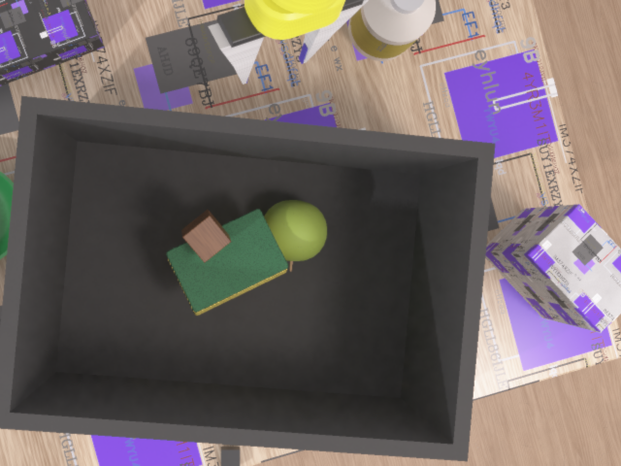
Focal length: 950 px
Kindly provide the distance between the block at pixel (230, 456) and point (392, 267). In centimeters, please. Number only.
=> 25.5
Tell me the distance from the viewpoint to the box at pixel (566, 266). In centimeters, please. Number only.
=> 84.7
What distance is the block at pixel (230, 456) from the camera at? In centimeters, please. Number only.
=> 95.7
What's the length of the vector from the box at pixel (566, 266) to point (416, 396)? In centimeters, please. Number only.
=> 19.1
